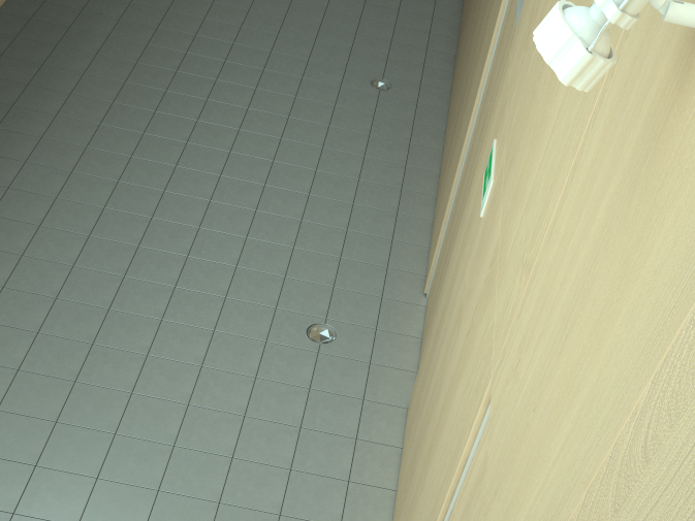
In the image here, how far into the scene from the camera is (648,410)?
1124mm

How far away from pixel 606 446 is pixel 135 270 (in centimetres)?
489

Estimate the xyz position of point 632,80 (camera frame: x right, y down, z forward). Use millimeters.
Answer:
(495, -293, 1715)

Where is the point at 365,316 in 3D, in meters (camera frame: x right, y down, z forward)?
(0.11, 0.35, 5.81)

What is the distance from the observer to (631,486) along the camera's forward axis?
1096 millimetres

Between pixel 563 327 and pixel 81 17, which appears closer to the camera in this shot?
pixel 563 327

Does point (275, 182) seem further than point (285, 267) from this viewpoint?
Yes

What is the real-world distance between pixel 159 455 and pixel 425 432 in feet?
5.24

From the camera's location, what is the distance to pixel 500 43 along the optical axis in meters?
4.92

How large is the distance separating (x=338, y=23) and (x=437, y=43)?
2.98 ft

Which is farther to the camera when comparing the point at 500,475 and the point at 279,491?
the point at 279,491

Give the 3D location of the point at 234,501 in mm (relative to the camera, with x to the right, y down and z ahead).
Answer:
(-589, 1206, 4447)

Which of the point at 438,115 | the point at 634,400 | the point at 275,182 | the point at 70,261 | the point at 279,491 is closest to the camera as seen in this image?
the point at 634,400

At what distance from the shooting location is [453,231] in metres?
5.16

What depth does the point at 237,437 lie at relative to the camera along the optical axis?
4.81 m

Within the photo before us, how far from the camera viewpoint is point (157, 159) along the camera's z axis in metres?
6.85

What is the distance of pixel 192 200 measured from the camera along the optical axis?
6.52 meters

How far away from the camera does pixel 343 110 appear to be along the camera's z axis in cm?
780

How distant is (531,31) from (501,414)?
1.72 m

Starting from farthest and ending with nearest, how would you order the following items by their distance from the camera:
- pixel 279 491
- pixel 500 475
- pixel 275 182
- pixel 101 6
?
pixel 101 6 > pixel 275 182 > pixel 279 491 > pixel 500 475

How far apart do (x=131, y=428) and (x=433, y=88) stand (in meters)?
4.63

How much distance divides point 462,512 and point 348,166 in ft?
15.9

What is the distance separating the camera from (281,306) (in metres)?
5.76
